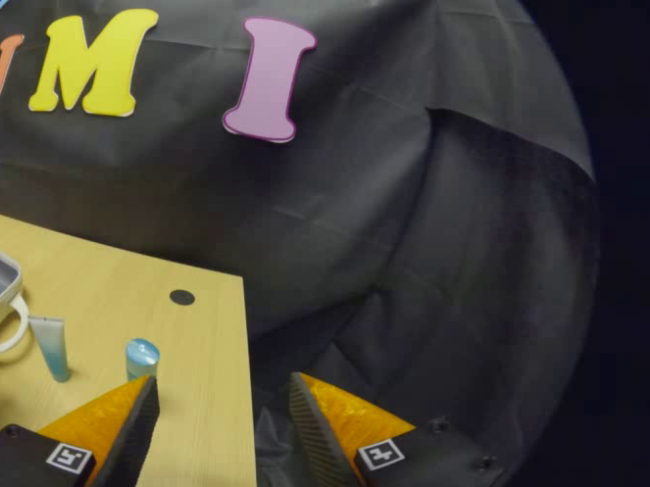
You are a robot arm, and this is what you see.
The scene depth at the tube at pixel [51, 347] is two hundred seventy millimetres.
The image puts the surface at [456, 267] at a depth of seven hundred eighty-one millimetres.
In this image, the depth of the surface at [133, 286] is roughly six hundred thirteen millimetres.
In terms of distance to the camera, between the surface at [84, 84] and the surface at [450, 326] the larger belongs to the surface at [450, 326].
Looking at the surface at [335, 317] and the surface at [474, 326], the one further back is the surface at [335, 317].
